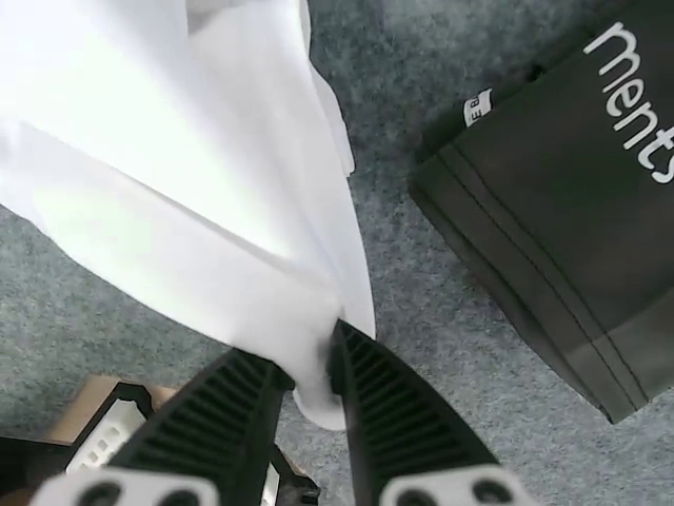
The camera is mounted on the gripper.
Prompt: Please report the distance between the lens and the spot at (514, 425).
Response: Close to 246 mm.

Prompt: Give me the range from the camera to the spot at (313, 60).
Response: Its depth is about 174 mm.

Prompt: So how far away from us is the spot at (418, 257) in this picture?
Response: Maybe 206 mm.

